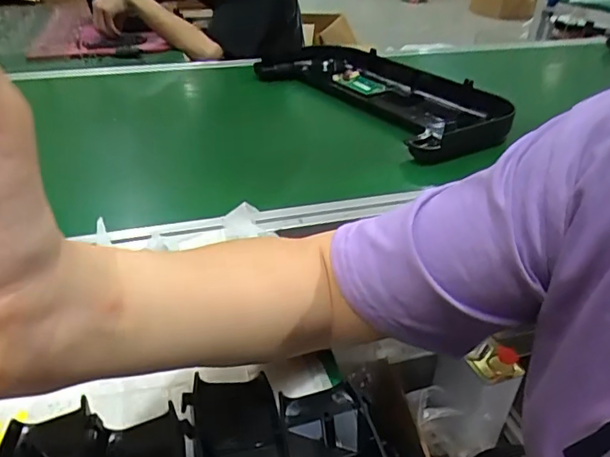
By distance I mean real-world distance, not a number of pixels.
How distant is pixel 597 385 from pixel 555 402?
0.108 feet

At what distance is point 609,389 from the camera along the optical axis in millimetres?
222

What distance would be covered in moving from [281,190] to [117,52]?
471 mm

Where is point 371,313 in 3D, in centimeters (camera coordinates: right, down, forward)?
(4.2, 5.3, 30.8)

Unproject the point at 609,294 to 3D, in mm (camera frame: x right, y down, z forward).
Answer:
(133, 29, 216)

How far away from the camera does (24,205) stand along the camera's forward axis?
0.435ft

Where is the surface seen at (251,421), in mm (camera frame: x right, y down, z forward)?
(-33, 120, 306)

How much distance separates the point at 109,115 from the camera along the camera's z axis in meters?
1.075

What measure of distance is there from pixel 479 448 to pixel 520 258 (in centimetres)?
90.7

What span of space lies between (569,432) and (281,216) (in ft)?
1.120

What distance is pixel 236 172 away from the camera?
1.156 meters

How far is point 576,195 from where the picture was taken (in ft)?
0.731

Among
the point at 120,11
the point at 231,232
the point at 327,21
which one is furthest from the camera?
the point at 327,21

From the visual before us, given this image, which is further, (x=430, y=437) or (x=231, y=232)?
(x=430, y=437)

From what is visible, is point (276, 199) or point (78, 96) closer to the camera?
point (78, 96)

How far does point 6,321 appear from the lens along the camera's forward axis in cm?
13.6

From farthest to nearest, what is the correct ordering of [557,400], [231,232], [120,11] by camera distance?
[120,11] → [231,232] → [557,400]

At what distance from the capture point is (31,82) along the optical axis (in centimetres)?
96.4

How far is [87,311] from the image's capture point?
0.163 m

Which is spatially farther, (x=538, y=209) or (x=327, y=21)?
(x=327, y=21)

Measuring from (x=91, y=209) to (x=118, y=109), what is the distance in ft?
1.274

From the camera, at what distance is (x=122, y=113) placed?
3.537ft

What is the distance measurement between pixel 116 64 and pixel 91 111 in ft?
0.418
